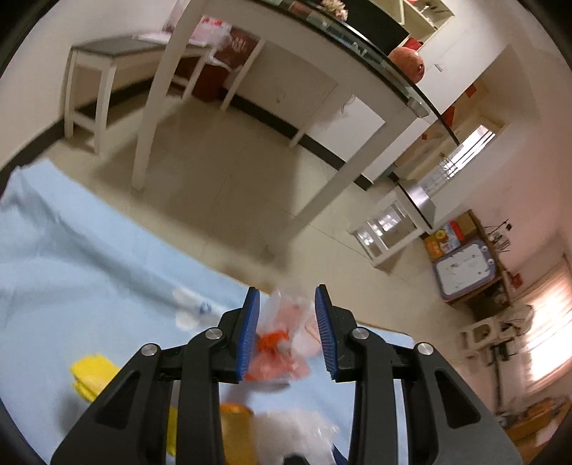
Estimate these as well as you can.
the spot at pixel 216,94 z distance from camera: 131.4cm
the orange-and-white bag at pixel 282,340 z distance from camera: 12.7cm
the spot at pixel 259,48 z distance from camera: 103.4cm
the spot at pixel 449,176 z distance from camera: 221.4cm
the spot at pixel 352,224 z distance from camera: 133.2cm
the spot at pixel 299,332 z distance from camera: 13.3cm
